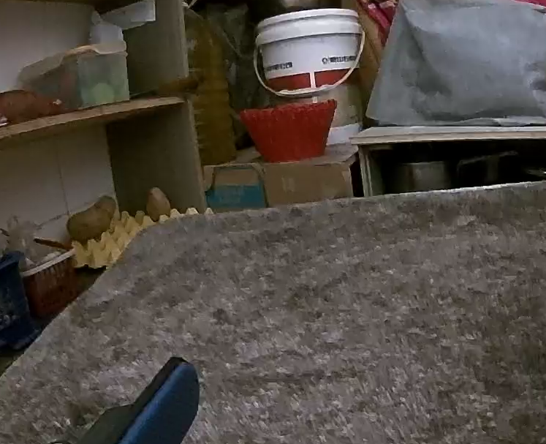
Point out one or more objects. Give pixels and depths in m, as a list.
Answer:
- rug (381,390): 0.244 m

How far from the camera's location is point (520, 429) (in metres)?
0.18

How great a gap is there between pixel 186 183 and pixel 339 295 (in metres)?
0.70

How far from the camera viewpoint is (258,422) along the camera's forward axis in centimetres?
23.9

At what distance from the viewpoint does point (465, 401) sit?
216 millimetres

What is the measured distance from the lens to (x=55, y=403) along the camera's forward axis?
0.910ft

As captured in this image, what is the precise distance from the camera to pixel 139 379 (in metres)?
0.30

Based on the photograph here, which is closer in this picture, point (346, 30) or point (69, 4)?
point (69, 4)

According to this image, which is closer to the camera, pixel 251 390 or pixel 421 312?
pixel 251 390

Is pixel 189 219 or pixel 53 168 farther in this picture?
pixel 53 168

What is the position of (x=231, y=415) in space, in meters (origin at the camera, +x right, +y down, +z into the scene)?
(-0.029, 0.112, 0.249)

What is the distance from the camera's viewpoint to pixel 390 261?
423mm

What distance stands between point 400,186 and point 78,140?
78.8 cm

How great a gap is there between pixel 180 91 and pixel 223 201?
0.26 meters

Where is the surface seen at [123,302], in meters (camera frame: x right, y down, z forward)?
(-0.151, 0.077, 0.430)

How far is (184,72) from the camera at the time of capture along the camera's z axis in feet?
3.10

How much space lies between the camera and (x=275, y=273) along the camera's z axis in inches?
17.59

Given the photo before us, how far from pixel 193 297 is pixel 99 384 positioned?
14.4cm
